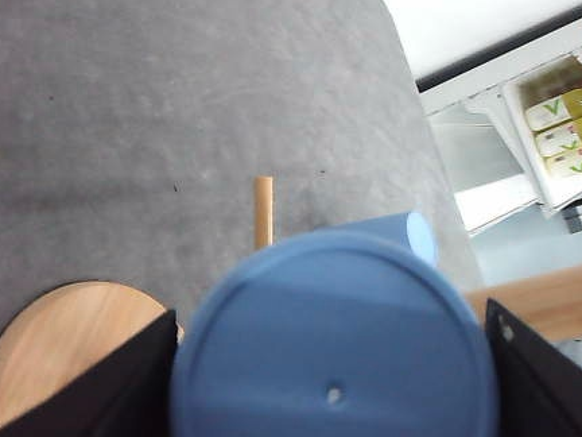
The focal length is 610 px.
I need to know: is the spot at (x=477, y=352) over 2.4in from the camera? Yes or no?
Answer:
yes
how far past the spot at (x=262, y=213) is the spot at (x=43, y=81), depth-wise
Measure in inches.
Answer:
~4.4in
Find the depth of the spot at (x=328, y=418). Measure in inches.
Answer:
~4.0in
